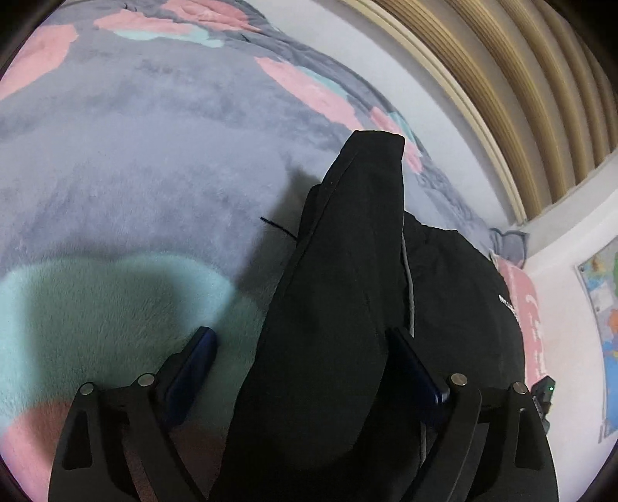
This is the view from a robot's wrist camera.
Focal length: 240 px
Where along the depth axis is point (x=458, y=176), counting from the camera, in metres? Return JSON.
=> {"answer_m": 0.710}
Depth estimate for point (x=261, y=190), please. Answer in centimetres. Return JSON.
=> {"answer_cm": 14.9}
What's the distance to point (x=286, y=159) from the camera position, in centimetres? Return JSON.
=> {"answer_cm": 18.3}
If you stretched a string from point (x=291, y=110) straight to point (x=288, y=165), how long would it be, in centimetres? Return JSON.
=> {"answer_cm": 10.6}
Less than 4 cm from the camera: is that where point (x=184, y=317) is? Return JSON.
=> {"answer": false}
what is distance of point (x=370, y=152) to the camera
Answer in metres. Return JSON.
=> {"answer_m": 0.148}
